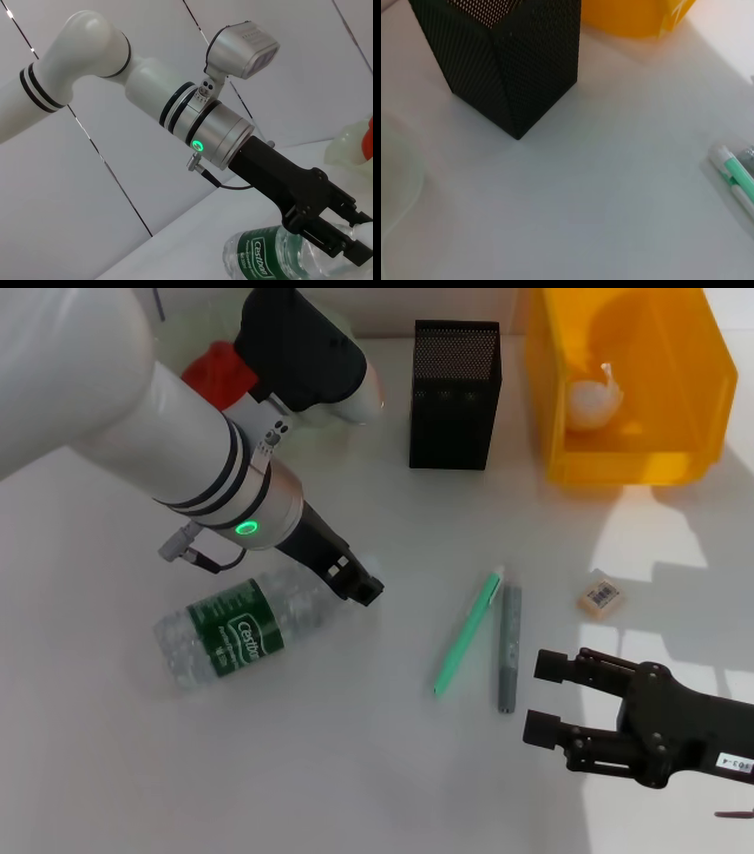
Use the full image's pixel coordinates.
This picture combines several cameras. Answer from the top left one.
> Where along the depth axis is the spot at pixel (262, 202), counting from the camera?
1) 3668 mm
2) 679 mm
3) 1191 mm
4) 2090 mm
2) 679 mm
> Say whether the spot at pixel (299, 12) sits closer to the lens than the pale-green fruit plate at pixel (345, 147) does.
1) No
2) Yes
1) No
> What depth does the camera see the spot at pixel (331, 145) at?
1) 567 mm
2) 346 mm
1) 567 mm
> How far away from the viewer does the spot at pixel (192, 174) sit?
1) 940 mm
2) 341 mm
3) 1559 mm
4) 566 mm
1) 940 mm
> Please tell me the depth of the spot at pixel (213, 11) as seen from the camera.
1) 870 mm
2) 3083 mm
3) 1638 mm
4) 5801 mm
1) 870 mm
